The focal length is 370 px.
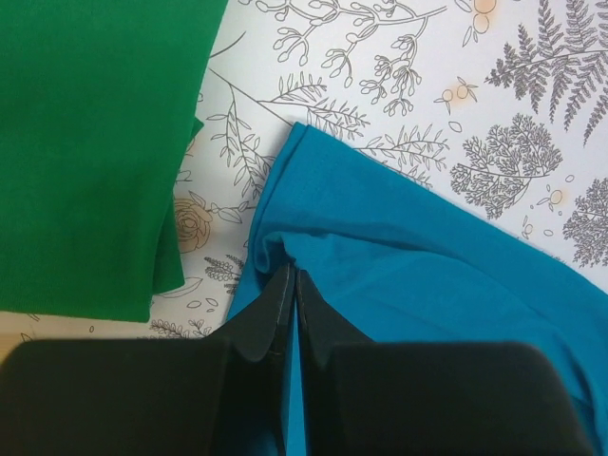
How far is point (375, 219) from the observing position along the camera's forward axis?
0.628 feet

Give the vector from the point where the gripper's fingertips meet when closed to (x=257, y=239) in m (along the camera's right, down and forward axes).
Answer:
(-0.017, -0.014, 0.030)

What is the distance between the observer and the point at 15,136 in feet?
0.423

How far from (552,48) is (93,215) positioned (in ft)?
0.795

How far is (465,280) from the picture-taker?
0.698 ft

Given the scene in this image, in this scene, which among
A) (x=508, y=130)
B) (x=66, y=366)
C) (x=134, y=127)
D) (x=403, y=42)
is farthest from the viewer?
(x=508, y=130)

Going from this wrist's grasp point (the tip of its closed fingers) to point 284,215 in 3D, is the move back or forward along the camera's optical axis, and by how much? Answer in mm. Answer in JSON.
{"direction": "forward", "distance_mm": 30}

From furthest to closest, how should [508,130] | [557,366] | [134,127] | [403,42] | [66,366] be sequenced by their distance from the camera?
[557,366]
[508,130]
[403,42]
[134,127]
[66,366]

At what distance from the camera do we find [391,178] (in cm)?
18.8

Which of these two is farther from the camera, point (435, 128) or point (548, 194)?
point (548, 194)

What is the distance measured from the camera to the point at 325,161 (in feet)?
0.582

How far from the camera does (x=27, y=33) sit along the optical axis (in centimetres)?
12.3

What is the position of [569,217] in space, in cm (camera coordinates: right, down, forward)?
(17.2, -0.9, 23.2)

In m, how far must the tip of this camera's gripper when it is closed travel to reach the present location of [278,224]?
0.038

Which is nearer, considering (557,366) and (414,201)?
(414,201)

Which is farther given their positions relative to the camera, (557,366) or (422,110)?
(557,366)

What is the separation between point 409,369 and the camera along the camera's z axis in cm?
3.1

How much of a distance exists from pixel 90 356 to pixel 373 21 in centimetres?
18.4

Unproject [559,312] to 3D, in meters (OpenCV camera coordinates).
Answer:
(0.170, 0.052, 0.239)

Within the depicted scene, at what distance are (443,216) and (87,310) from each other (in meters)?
0.178

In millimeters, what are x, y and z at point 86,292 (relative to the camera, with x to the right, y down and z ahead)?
(-86, 25, 152)

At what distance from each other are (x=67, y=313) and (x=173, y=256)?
0.158 feet

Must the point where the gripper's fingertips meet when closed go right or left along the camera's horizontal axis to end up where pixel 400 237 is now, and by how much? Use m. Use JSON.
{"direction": "right", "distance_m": 0.056}

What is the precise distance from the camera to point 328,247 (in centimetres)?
18.6

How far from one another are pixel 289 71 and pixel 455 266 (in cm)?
13.7

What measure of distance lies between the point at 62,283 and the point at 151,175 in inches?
2.22

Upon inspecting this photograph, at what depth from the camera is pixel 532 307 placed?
0.232m
